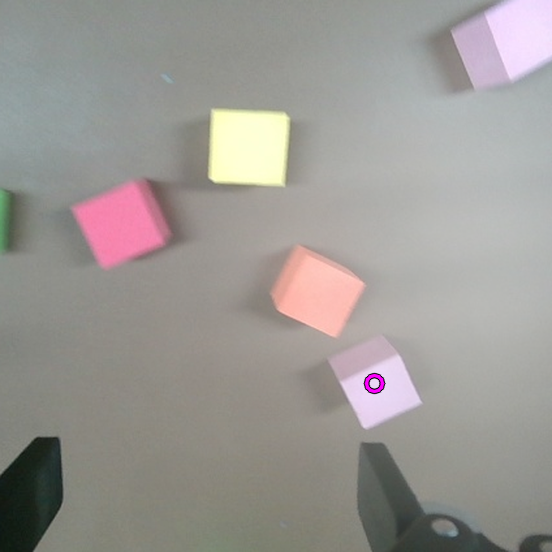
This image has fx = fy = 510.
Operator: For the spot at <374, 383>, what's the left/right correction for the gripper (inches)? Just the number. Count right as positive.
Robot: 5.5
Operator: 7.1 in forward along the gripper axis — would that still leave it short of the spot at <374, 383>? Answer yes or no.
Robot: Yes
